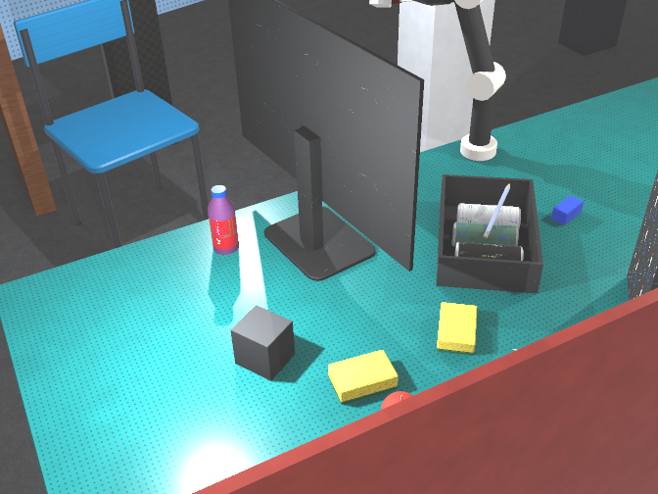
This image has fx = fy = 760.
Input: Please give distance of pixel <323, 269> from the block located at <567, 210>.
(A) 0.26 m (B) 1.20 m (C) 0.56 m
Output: C
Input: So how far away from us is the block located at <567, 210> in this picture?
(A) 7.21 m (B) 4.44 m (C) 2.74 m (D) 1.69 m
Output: D
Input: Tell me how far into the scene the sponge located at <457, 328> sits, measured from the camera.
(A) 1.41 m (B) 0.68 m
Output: A
